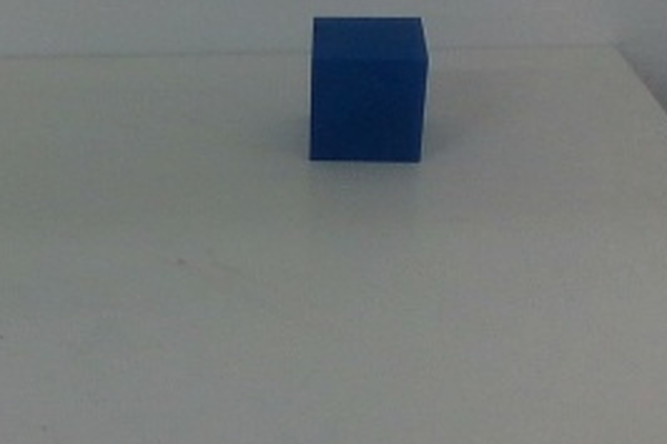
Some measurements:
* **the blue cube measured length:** 68 mm.
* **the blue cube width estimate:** 49 mm.
